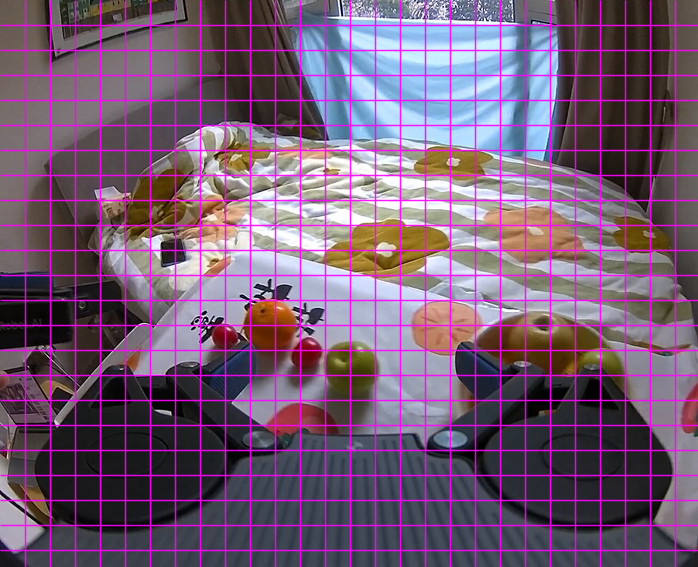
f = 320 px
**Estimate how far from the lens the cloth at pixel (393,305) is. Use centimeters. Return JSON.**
{"value_cm": 39.7}

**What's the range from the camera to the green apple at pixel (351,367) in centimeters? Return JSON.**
{"value_cm": 28.5}

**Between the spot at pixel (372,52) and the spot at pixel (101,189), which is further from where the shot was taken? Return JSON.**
{"value": "spot at pixel (372,52)"}

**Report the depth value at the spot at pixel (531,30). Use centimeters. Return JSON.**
{"value_cm": 96.6}

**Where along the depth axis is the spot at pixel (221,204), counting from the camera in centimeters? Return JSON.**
{"value_cm": 107.7}

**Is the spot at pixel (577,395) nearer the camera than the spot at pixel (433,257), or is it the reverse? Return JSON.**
{"value": "spot at pixel (577,395)"}

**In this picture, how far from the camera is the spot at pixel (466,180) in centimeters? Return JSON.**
{"value_cm": 101.4}

